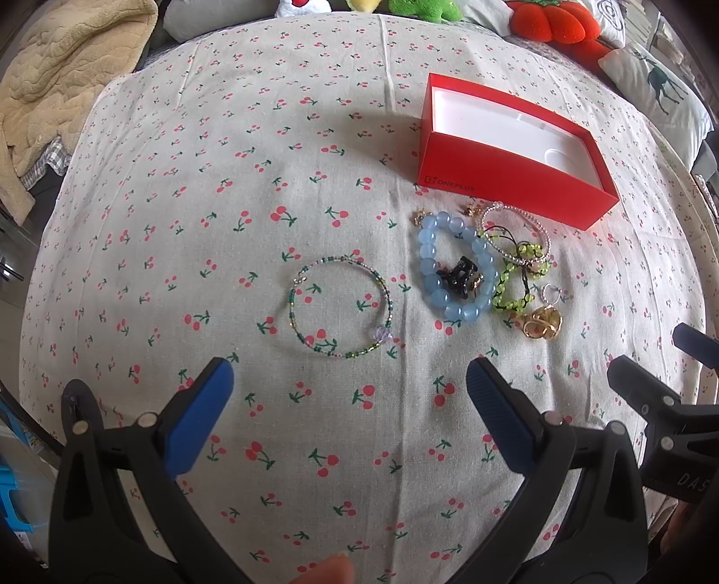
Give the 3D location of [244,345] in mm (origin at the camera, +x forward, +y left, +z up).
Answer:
(153, 61, -37)

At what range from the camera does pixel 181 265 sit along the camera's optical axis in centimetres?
17.3

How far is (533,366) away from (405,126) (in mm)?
228

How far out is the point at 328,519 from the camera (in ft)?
0.355

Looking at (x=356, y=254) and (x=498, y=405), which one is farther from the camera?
(x=356, y=254)

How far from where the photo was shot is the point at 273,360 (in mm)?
150

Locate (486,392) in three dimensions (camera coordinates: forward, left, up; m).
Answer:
(0.086, -0.051, -0.040)

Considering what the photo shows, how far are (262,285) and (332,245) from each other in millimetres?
51

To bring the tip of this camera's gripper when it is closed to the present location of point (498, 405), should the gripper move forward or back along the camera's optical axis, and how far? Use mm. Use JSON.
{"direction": "back", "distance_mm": 54}

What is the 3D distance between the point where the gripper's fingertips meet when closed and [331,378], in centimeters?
2.5

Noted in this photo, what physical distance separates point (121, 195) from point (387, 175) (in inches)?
10.72

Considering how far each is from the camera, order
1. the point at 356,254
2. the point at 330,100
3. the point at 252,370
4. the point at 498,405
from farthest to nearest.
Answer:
the point at 330,100 > the point at 356,254 > the point at 252,370 > the point at 498,405

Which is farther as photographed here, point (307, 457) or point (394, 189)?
point (394, 189)

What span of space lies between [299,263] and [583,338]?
0.216 meters

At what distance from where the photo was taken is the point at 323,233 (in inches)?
7.03

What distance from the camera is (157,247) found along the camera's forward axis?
179mm

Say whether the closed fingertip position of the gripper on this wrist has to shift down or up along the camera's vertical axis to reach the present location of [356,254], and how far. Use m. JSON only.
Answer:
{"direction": "up", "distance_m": 0.053}

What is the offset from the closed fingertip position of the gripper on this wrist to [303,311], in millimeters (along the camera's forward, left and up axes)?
(30, 26, 18)

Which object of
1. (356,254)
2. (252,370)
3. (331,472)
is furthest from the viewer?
(356,254)

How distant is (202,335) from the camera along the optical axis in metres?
0.154

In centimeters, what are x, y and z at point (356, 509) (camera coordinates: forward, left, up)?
(11.0, -0.5, -12.0)

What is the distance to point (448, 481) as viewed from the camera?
4.51 inches

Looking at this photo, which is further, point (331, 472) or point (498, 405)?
point (331, 472)

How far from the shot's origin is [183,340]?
0.152m

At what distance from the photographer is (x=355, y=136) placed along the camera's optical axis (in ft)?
0.709

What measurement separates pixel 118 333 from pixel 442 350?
23.1 cm

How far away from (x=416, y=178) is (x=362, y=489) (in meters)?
0.217
